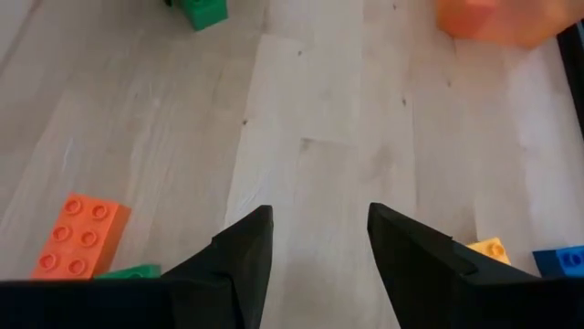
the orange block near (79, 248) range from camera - 17.1 centimeters.
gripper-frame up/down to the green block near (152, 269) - 6.5 centimeters down.
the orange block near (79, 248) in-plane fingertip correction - 13.5 centimeters to the left, 4.9 centimeters down.
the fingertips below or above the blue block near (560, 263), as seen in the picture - Above.
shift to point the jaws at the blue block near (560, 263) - 17.2 centimeters to the right, 7.7 centimeters down.
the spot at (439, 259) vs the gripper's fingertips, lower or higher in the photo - Lower.
